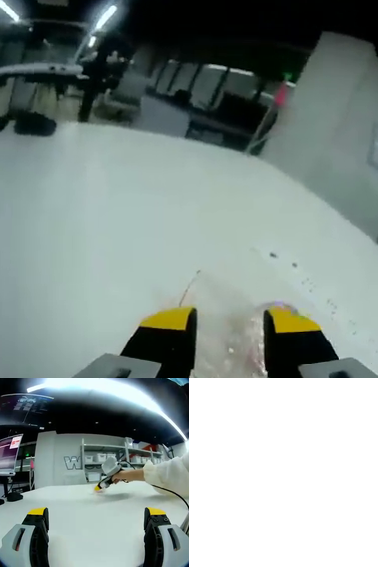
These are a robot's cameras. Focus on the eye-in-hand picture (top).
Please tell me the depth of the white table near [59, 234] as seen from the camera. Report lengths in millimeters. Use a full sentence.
The white table near [59, 234] appears at a camera distance of 166 millimeters.
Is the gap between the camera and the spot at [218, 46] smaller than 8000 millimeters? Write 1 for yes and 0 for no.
1
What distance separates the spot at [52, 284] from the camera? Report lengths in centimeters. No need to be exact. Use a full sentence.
Seen from the camera, the spot at [52, 284] lies at a depth of 12 centimeters.
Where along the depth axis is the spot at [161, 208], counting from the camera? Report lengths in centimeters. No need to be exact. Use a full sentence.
Measured from the camera, the spot at [161, 208] is 27 centimeters away.
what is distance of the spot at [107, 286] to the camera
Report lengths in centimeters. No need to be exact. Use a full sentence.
Looking through the camera, the spot at [107, 286] is about 14 centimeters away.
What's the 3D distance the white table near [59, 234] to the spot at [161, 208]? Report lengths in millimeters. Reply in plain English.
Straight-line distance, the white table near [59, 234] to the spot at [161, 208]: 135 millimeters.
